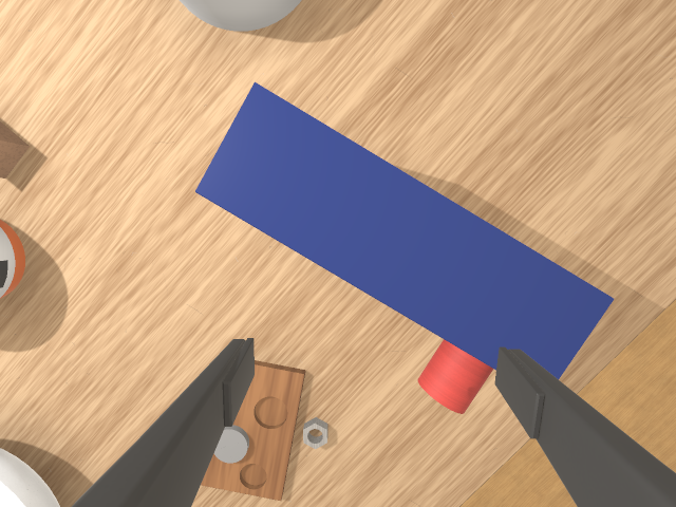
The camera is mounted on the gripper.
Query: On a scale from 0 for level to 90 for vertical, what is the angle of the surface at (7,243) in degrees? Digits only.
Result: 80
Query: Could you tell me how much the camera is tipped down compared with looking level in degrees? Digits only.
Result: 84
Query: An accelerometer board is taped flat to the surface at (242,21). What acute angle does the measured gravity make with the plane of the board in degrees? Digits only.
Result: 3
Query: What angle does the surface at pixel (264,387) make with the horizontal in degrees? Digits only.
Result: 0
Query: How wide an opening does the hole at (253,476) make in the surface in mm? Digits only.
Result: 23
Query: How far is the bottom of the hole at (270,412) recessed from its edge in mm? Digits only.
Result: 5
